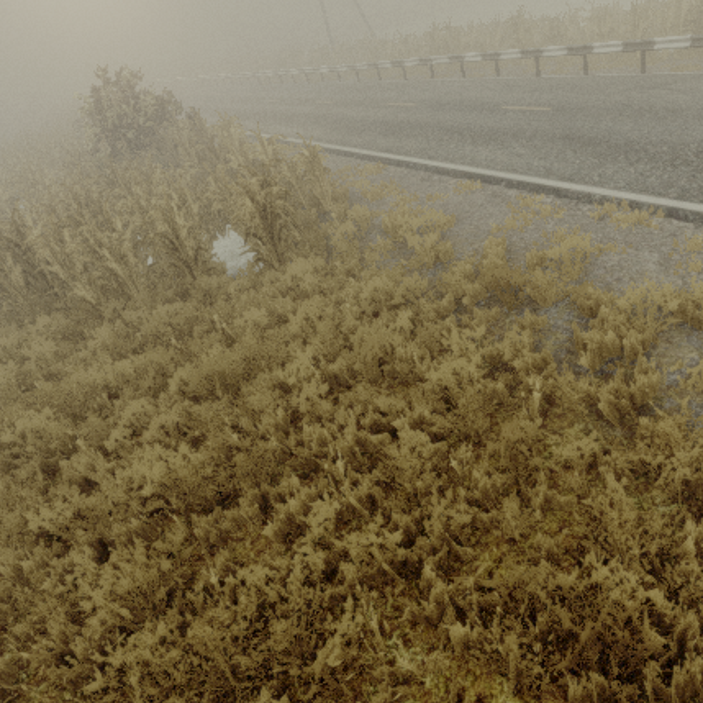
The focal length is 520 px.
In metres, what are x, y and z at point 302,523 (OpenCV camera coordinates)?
(-0.42, 1.57, 5.03)

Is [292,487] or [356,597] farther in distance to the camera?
[292,487]

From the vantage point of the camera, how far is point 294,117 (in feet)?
70.0

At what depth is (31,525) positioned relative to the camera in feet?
18.3

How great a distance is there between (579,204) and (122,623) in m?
8.21

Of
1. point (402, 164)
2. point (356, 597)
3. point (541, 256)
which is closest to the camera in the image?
point (356, 597)

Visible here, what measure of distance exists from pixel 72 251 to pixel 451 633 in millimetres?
8916

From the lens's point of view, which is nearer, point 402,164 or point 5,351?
point 5,351

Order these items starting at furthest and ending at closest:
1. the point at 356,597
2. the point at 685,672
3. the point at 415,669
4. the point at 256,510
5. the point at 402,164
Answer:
1. the point at 402,164
2. the point at 256,510
3. the point at 356,597
4. the point at 415,669
5. the point at 685,672

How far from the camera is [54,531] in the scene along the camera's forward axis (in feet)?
18.8

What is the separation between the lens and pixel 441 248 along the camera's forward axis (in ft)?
26.0

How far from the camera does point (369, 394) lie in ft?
18.9

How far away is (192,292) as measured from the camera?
908 cm

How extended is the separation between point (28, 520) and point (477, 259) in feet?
20.8

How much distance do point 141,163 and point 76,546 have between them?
48.2 ft

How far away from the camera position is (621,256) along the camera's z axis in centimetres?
676

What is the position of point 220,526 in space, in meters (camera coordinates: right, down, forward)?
(-1.20, 1.63, 5.26)

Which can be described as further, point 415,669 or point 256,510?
point 256,510

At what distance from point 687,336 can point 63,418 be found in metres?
7.42

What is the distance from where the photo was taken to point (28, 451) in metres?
6.83

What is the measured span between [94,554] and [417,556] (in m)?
3.19

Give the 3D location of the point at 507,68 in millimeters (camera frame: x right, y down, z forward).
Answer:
(6316, -11491, 19928)

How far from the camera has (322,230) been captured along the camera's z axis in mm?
10420
